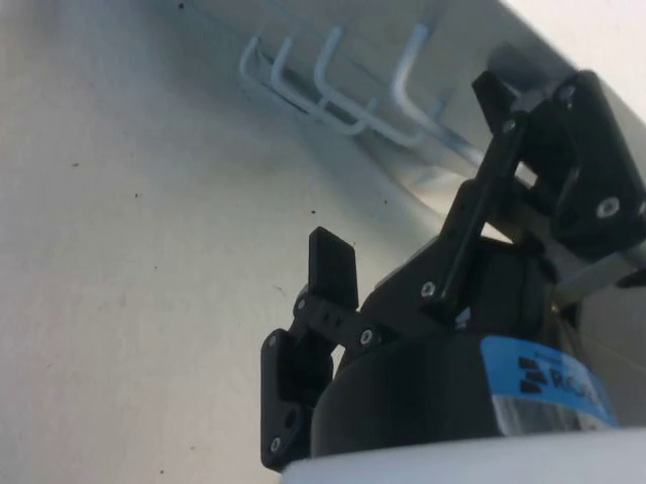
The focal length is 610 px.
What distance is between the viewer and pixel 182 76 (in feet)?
1.488

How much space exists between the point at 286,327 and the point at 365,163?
160 mm

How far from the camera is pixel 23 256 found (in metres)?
0.454

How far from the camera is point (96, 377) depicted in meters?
0.501

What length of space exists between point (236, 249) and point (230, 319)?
2.46 inches

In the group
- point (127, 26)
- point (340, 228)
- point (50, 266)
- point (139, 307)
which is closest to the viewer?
point (127, 26)

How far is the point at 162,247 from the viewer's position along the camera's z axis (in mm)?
487

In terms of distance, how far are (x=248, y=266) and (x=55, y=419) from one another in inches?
7.78

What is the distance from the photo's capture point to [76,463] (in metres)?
0.518

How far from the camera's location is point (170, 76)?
45.1 centimetres

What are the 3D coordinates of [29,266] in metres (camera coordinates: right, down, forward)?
(-0.218, 0.010, 0.458)

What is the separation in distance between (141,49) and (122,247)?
14.7cm

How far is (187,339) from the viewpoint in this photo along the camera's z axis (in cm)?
51.8

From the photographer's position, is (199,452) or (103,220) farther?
(199,452)

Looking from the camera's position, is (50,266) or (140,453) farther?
(140,453)

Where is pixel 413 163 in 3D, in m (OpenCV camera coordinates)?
(0.077, -0.078, 0.535)

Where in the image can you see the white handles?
(344, 102)

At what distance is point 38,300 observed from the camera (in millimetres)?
467
